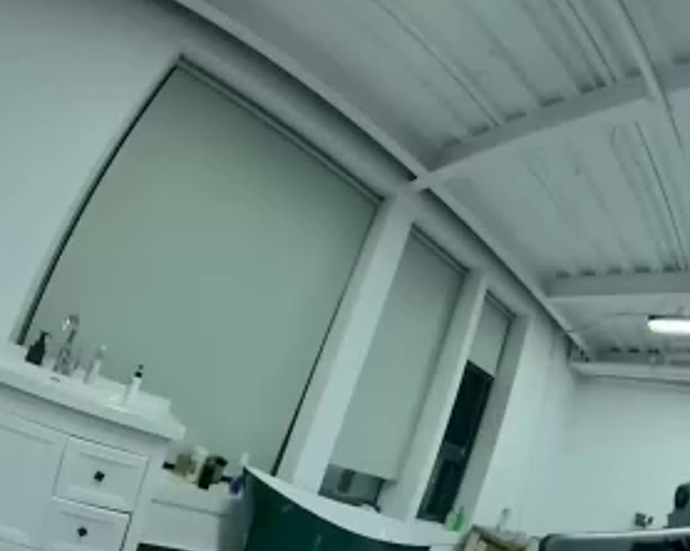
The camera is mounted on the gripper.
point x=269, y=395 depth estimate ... 6.9 ft
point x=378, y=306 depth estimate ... 7.9 ft
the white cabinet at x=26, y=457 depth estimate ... 2.9 ft
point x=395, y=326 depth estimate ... 8.8 ft
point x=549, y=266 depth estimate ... 10.4 ft
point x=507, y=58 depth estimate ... 5.9 ft
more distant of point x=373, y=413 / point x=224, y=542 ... Point x=373, y=413
